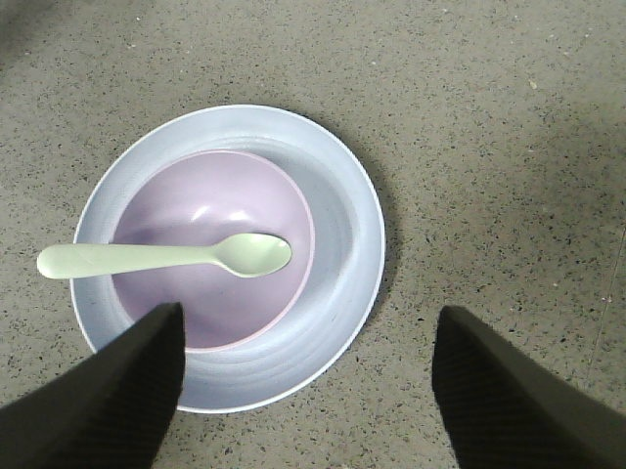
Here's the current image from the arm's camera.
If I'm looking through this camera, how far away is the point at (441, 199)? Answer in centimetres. 35.5 centimetres.
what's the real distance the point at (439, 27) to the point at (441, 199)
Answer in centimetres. The distance is about 16.4 centimetres.
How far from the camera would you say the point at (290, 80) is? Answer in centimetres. I'd estimate 41.3 centimetres.
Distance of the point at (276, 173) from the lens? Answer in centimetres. 32.6 centimetres.
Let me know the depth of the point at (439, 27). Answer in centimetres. Looks like 41.8 centimetres.
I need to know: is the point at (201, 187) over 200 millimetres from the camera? Yes
